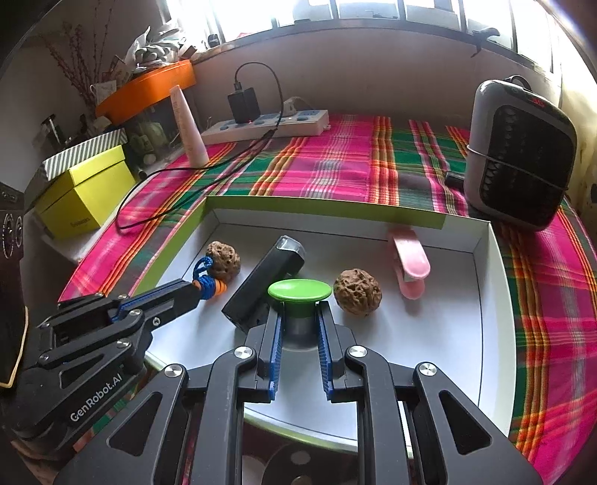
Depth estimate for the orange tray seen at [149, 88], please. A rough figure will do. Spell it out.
thirty-one centimetres

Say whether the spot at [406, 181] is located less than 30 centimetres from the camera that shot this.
yes

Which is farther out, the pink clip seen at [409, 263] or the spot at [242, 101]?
the spot at [242, 101]

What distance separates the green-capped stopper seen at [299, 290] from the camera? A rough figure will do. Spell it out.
eleven centimetres

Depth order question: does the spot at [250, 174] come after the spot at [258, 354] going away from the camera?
yes

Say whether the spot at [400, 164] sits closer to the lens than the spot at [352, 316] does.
no

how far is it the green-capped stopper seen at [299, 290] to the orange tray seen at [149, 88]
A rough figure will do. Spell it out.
fifty-one centimetres

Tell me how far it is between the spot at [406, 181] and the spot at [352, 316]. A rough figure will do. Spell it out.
sixteen centimetres

